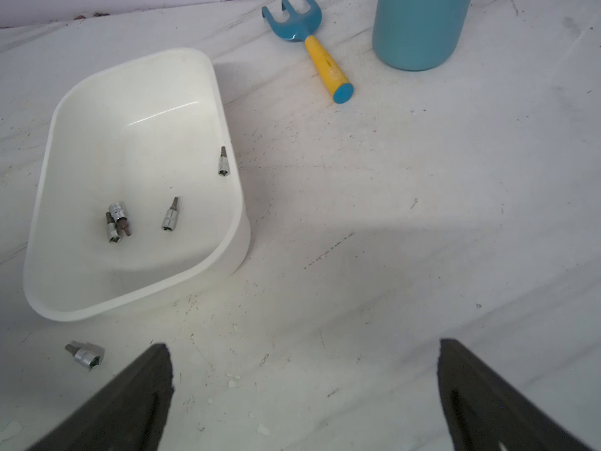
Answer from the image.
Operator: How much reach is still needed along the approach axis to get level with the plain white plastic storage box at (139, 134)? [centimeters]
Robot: 26.9
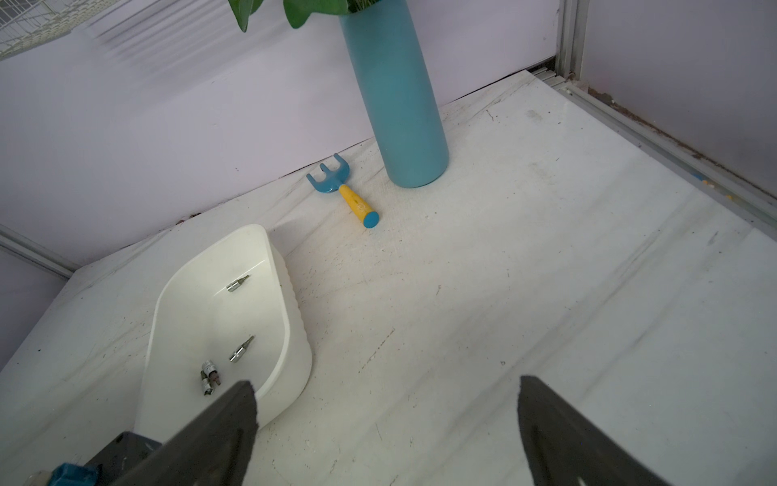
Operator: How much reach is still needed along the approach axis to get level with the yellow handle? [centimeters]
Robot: 29.2
